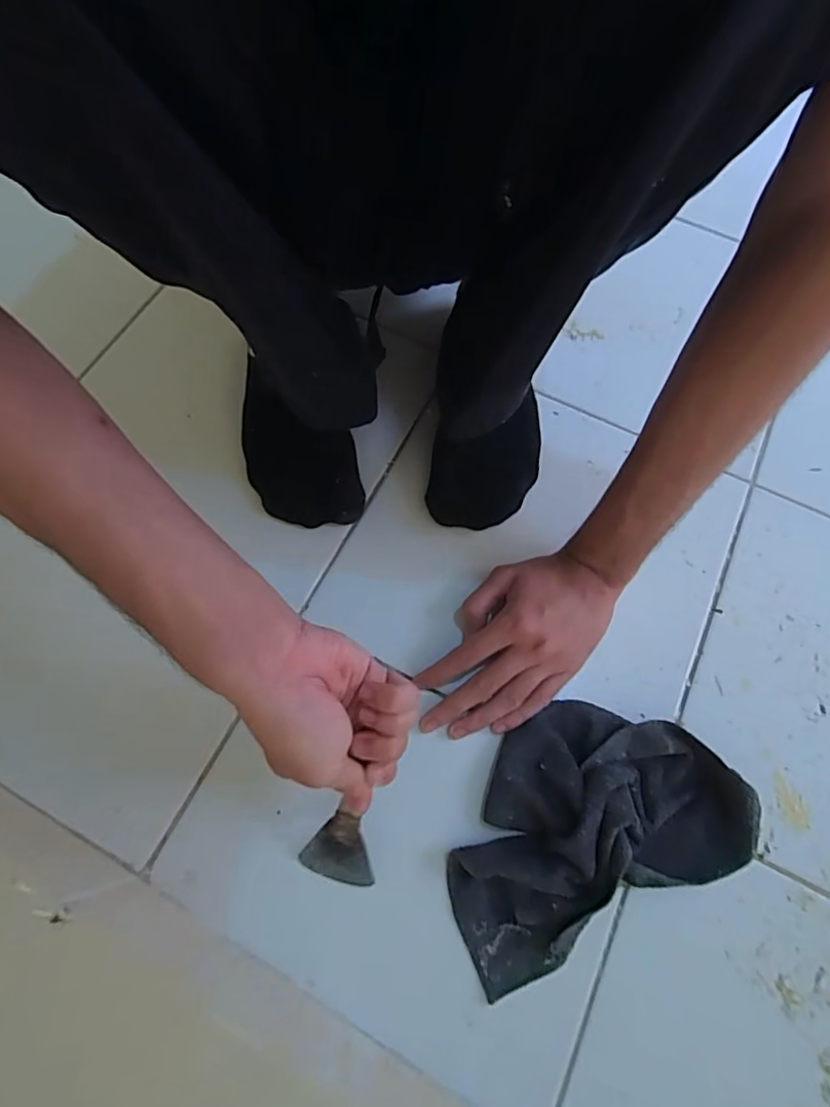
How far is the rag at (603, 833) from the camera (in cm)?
39.6
